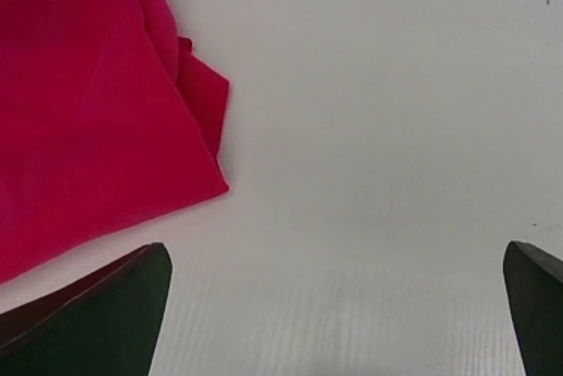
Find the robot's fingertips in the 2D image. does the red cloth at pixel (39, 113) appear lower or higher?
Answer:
higher
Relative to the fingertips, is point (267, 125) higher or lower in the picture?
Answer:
higher
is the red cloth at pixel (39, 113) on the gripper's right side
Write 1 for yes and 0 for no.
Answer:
0
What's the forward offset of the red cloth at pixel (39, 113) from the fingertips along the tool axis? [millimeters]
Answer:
158 millimeters
